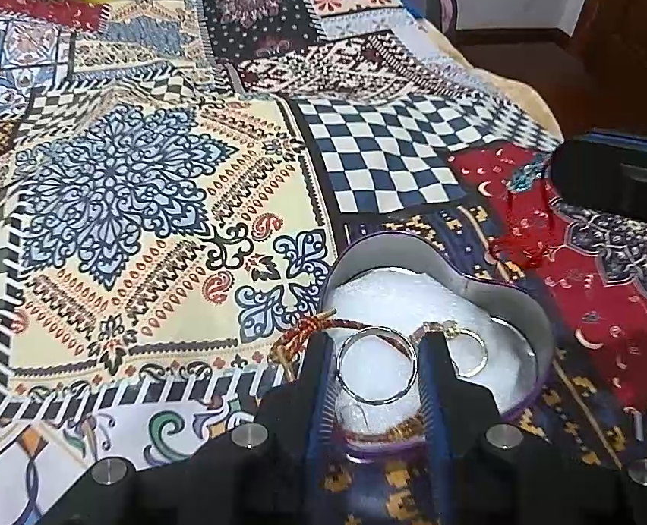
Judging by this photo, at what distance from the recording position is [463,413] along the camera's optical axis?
87 millimetres

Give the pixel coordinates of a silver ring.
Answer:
(377,366)

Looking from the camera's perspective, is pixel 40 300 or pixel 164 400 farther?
pixel 40 300

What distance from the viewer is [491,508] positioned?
0.065m

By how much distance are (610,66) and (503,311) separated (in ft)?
6.478

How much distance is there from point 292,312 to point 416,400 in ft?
0.236

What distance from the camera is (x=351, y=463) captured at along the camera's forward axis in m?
0.178

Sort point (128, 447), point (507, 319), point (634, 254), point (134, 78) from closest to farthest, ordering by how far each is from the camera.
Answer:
point (128, 447) < point (507, 319) < point (634, 254) < point (134, 78)

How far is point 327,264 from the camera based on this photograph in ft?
0.754

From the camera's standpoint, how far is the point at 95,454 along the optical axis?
15.9cm

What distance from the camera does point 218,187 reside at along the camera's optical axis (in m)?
0.242

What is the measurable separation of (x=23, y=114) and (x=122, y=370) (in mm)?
326

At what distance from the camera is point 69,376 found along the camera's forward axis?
0.181m

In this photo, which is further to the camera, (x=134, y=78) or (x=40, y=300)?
(x=134, y=78)

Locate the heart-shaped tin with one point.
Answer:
(519,307)

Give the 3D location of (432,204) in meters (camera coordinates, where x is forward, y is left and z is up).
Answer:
(0.264, -0.063, 0.034)

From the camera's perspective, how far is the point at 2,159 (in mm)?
314

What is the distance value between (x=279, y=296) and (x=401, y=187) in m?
0.104

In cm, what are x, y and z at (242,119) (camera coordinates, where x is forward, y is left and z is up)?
(28.1, 5.2, 8.9)
